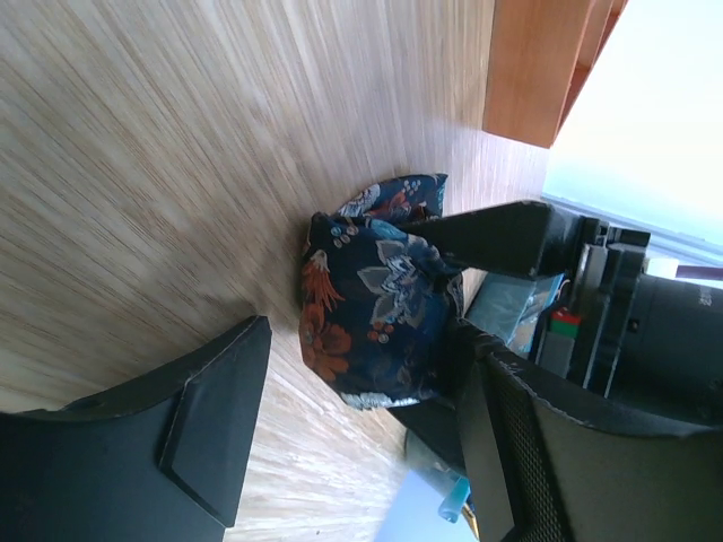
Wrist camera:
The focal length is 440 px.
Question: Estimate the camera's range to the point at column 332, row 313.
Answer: 13.7 cm

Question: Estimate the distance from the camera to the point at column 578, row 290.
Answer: 12.4 cm

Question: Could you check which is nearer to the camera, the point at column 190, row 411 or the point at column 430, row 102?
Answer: the point at column 190, row 411

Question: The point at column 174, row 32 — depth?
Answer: 8.7 cm

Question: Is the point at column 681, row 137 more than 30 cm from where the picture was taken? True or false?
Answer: true

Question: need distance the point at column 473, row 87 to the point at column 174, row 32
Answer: 20.7 cm

